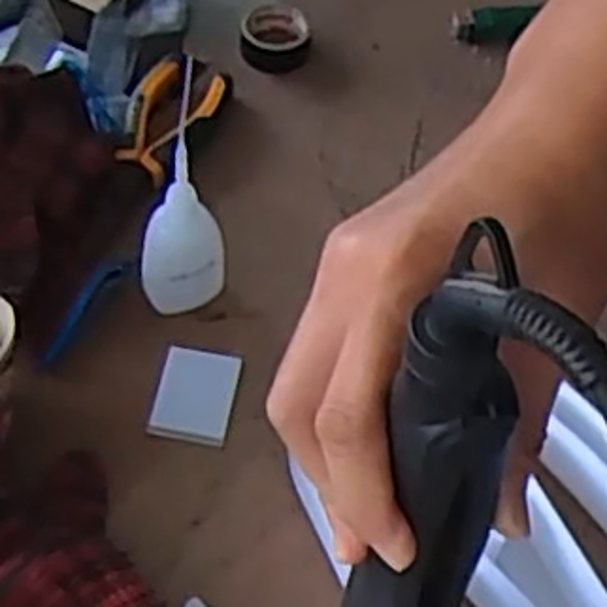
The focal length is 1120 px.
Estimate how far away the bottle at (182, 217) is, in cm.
56.1
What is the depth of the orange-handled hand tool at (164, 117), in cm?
66.7
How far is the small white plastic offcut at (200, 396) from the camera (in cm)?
57.9
